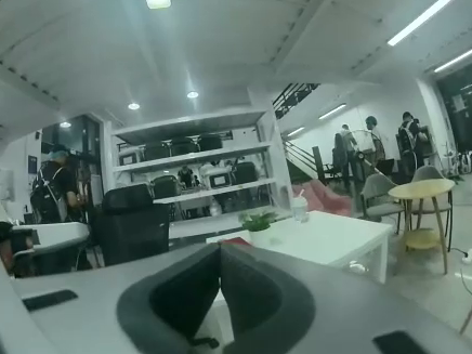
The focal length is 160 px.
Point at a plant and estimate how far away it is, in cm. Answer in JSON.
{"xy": [256, 223], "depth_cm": 69.4}
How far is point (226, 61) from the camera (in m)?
2.30
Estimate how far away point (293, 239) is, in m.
0.70
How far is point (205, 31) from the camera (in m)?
1.67
